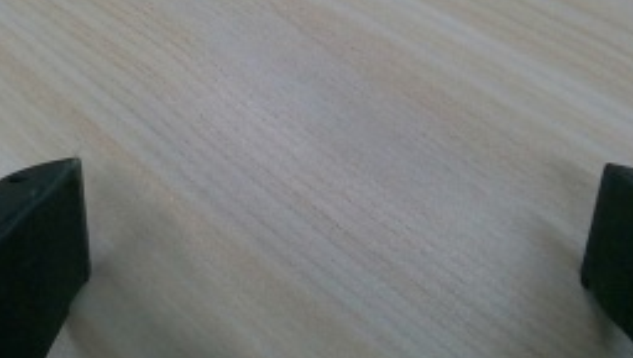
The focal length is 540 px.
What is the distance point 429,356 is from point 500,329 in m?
0.01

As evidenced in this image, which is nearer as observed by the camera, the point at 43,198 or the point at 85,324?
the point at 43,198

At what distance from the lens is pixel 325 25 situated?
0.12m

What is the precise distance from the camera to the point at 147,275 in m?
0.10

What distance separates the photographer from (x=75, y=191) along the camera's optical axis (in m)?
0.08

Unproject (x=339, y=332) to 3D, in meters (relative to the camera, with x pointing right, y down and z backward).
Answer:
(0.004, 0.027, -0.098)

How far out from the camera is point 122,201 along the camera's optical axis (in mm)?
104

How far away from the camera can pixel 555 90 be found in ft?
0.40

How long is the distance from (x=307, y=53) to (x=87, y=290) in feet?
0.22

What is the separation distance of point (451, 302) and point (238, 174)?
4.7 cm

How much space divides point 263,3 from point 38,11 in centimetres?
5.4

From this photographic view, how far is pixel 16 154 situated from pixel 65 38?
3.0 cm

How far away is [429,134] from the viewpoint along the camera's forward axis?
0.376 feet

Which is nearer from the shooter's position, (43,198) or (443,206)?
(43,198)

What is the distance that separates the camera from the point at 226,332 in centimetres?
9.6

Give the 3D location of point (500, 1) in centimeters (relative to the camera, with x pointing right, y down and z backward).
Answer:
(4.4, -4.3, -13.0)

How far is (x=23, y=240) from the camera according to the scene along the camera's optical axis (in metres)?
0.07

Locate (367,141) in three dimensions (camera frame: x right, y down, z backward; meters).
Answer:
(0.010, -0.008, -0.113)

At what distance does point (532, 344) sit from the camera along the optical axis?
99 mm

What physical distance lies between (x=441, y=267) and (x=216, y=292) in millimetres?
42

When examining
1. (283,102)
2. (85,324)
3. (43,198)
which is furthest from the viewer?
(283,102)

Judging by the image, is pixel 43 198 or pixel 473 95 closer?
pixel 43 198

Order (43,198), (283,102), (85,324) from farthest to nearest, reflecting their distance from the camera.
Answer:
1. (283,102)
2. (85,324)
3. (43,198)
